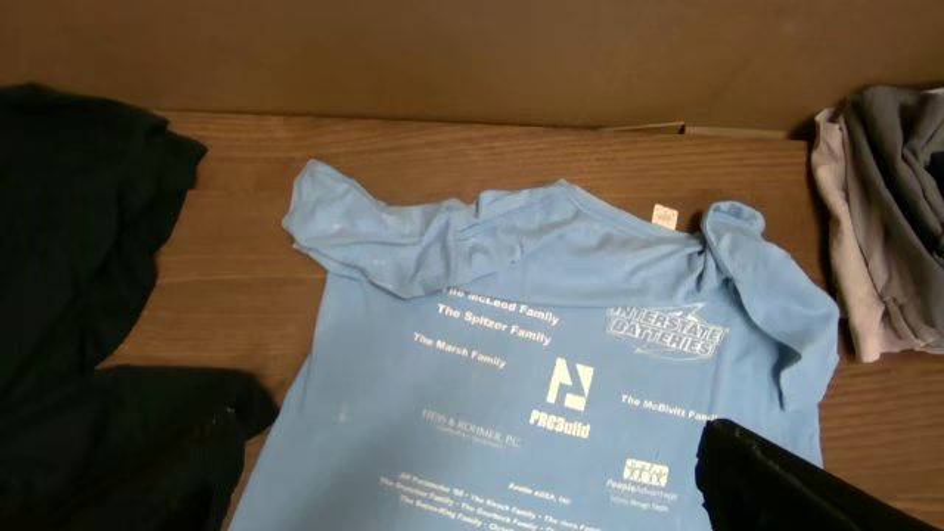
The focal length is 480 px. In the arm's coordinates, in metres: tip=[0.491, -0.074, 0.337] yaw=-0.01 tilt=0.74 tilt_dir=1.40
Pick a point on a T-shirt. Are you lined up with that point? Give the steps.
T-shirt: pixel (546, 329)
Spot straight below the gripper: (414, 408)
Error right in the image ≈ 0.121 m
Error up in the image ≈ 0.072 m
Image right, in the arm's axes = (cos(yaw), sin(yaw)) = (cos(-0.01), sin(-0.01)) = (1.000, -0.010)
Image up, in the arm's axes = (-sin(yaw), cos(yaw)) = (0.010, 1.000)
Move = error right · image right + error up · image up = 0.121 · (1.000, -0.010) + 0.072 · (0.010, 1.000) = (0.122, 0.071) m
Goal = tip + move = (0.491, -0.074) + (0.122, 0.071) = (0.613, -0.003) m
Length of the move = √(0.122² + 0.071²) = 0.141 m
Lined up (within 0.02 m)? 0.141 ≥ 0.02, so no
